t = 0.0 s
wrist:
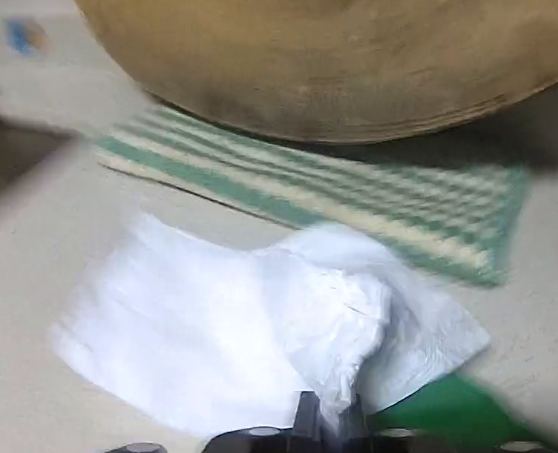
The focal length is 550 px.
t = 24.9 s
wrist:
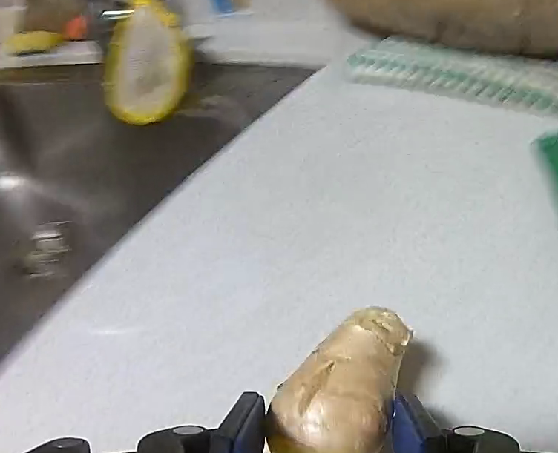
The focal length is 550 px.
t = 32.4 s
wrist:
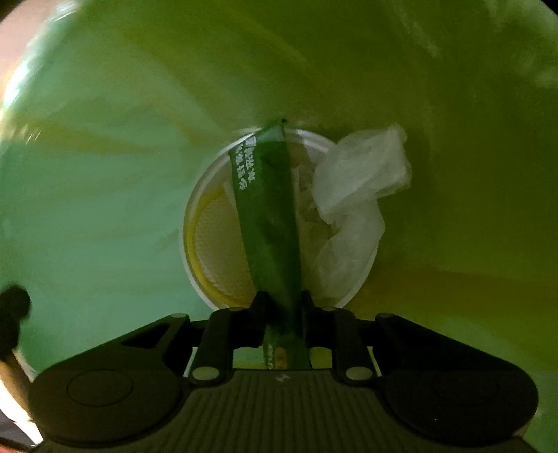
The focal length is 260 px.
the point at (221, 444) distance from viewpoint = 0.035 metres
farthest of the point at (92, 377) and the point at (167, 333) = The point at (167, 333)
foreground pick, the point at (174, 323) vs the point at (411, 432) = The point at (411, 432)
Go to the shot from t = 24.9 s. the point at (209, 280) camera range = 0.254 metres
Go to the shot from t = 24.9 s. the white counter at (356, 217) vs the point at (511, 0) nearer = The white counter at (356, 217)
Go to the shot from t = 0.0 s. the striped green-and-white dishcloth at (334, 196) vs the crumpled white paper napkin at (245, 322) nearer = The crumpled white paper napkin
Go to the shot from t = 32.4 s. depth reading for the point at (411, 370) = 0.054 metres
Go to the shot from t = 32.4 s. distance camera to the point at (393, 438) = 0.035 metres
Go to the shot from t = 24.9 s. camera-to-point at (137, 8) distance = 0.462 metres
